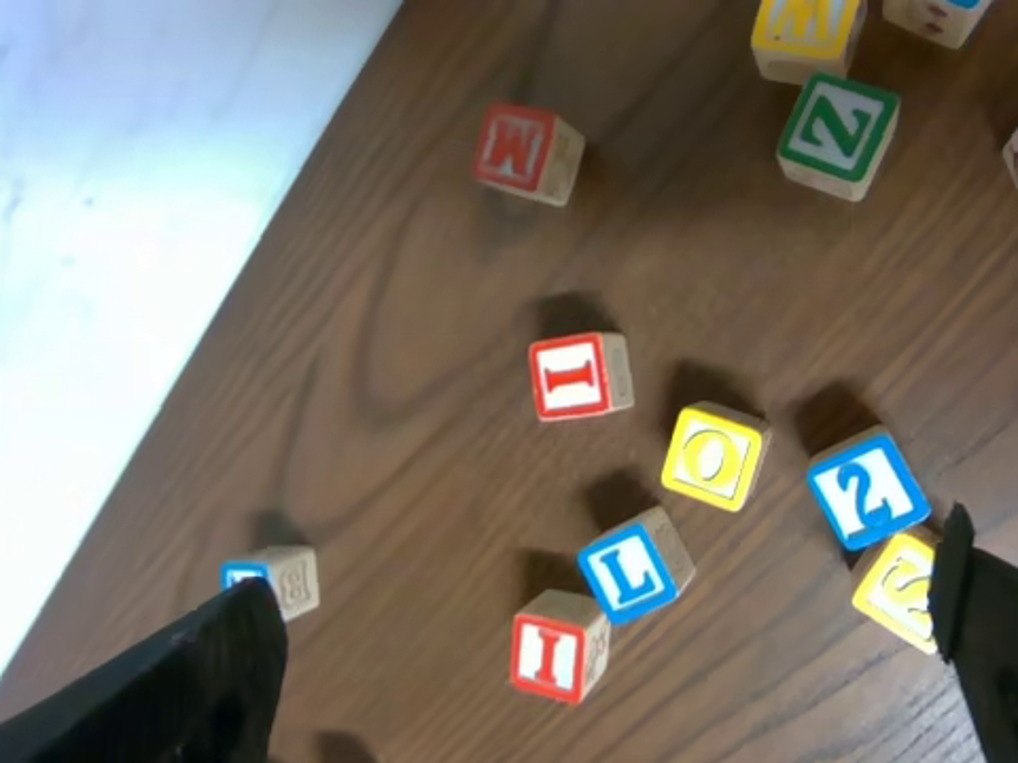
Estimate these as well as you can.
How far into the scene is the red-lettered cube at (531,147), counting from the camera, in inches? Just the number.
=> 10.3
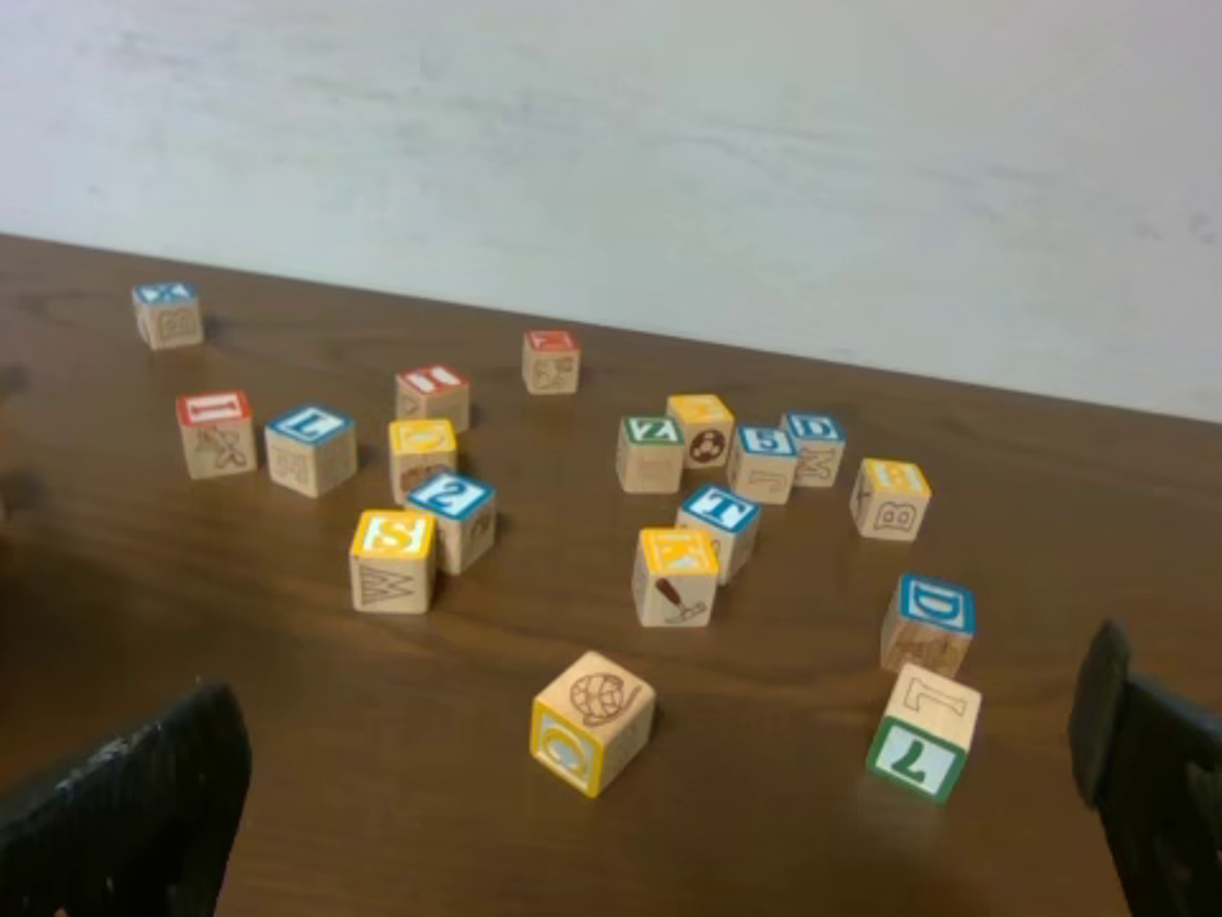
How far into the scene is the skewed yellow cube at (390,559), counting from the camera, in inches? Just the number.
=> 12.7
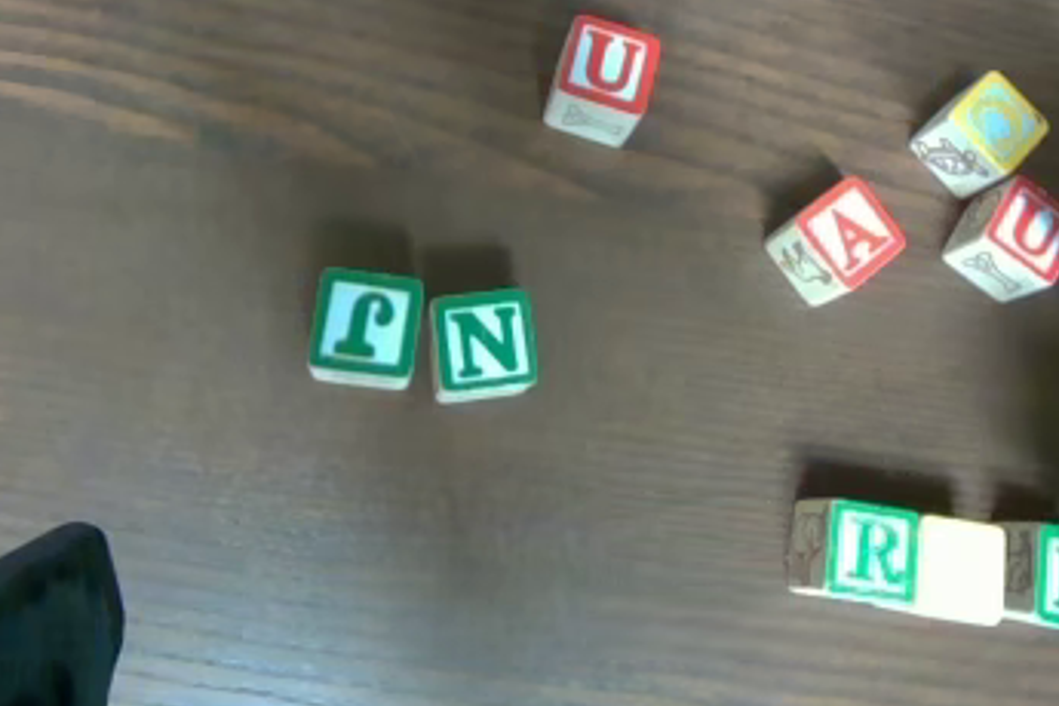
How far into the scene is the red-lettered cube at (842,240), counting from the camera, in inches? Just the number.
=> 13.1
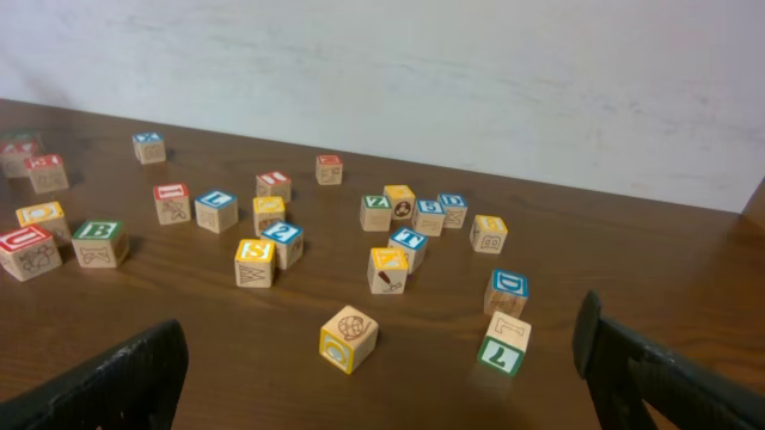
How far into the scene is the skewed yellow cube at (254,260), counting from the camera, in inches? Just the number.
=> 12.7
